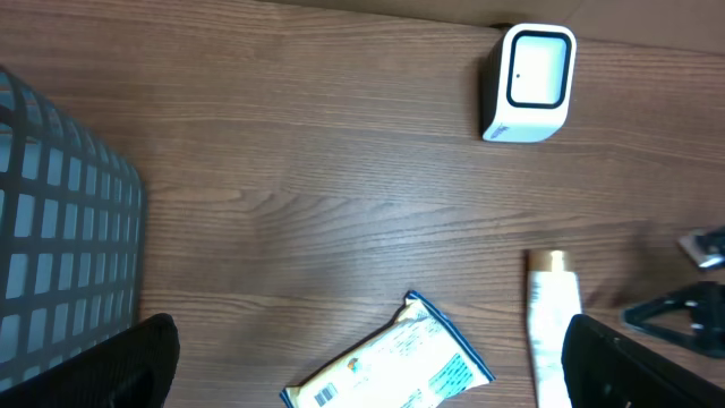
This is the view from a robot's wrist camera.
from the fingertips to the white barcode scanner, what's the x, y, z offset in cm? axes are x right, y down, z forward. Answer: (18.6, -18.8, 32.2)
